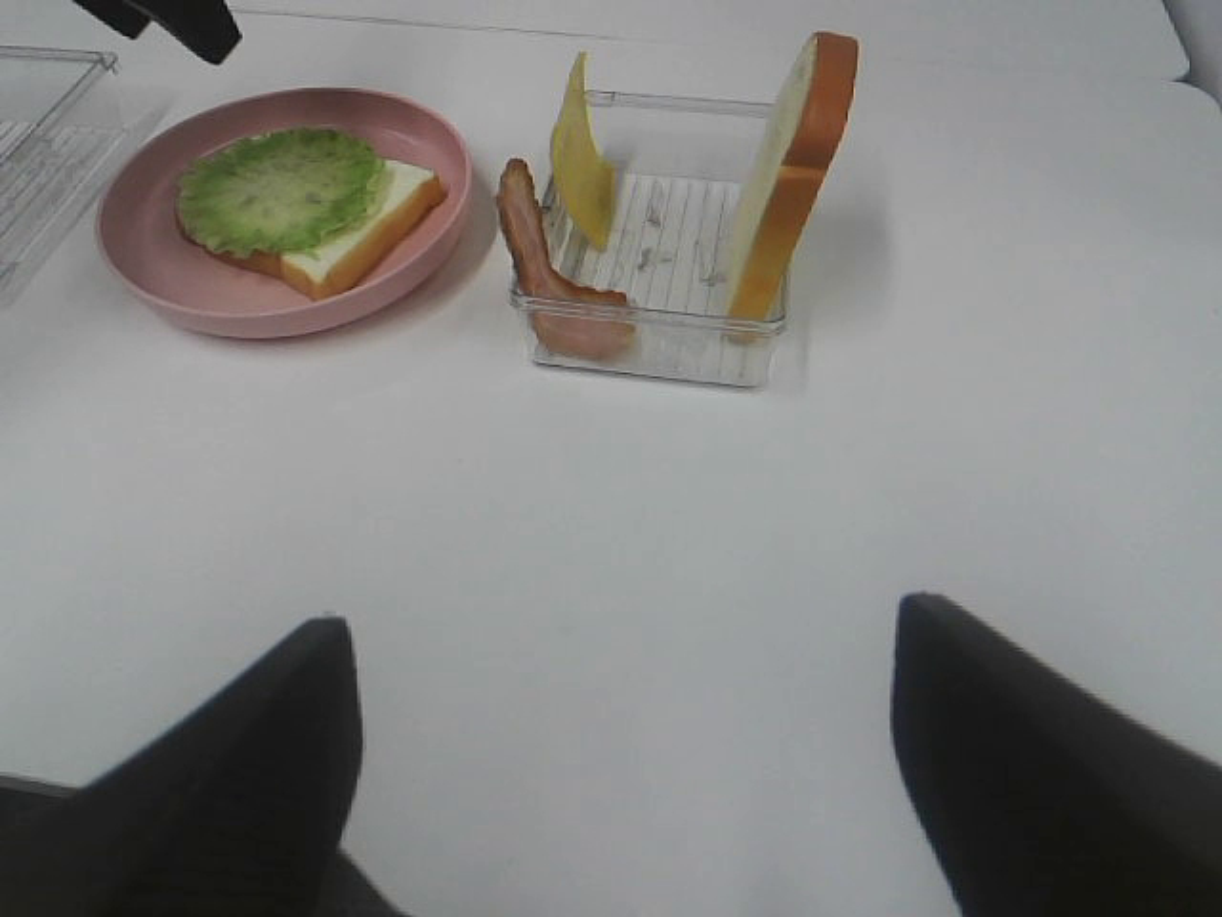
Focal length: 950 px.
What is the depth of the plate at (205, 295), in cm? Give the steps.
Actual span ≈ 20.0 cm
Edges: (105, 259), (470, 168)
Span in the image = sqrt((470 - 105)^2 + (259 - 168)^2) = 376 px
Distance = focal length * actual span / span in the image = 950 * 20.0 / 376 = 50.5 cm
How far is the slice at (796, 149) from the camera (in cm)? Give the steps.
Actual span ≈ 13.2 cm
Edges: (736, 315), (838, 35)
Span in the image = sqrt((838 - 736)^2 + (315 - 35)^2) = 298 px
Distance = focal length * actual span / span in the image = 950 * 13.2 / 298 = 42.1 cm
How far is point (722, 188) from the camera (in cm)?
58.6
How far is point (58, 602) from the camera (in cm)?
40.4
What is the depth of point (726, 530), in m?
0.422
